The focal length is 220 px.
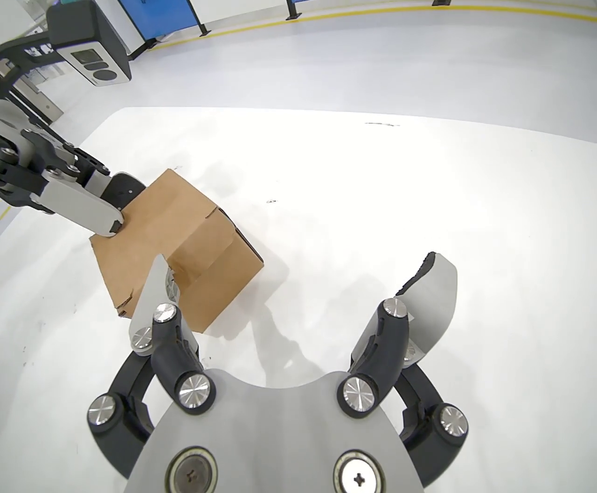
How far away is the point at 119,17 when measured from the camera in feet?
9.435

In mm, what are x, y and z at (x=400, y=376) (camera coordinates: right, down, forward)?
(43, 49, 79)

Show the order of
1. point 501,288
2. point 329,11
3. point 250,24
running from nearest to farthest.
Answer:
point 501,288, point 329,11, point 250,24

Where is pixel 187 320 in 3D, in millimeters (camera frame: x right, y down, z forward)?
(-72, 58, 168)

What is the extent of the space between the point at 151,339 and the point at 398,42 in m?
2.255

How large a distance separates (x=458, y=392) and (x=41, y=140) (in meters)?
0.332

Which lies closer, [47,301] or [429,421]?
[429,421]

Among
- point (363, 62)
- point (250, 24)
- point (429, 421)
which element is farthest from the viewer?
point (250, 24)

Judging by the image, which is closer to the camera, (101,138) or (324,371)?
(324,371)

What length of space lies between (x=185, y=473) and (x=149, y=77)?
3.758 metres

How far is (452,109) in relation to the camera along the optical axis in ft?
3.563

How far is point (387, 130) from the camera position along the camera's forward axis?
0.761ft

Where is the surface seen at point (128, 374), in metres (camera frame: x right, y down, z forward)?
(-0.053, 0.045, 0.075)

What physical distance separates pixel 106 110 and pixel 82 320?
11.422 ft

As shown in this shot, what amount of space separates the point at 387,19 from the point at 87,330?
2689 millimetres

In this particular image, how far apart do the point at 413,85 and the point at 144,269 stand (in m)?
1.706

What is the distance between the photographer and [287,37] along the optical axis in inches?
80.11

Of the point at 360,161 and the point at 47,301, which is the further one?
the point at 47,301

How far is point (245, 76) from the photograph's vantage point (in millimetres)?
1900

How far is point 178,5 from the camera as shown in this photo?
2.616 metres

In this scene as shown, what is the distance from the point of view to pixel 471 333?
13.4 cm

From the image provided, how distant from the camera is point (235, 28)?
8.569 feet

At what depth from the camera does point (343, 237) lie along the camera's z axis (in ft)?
0.634
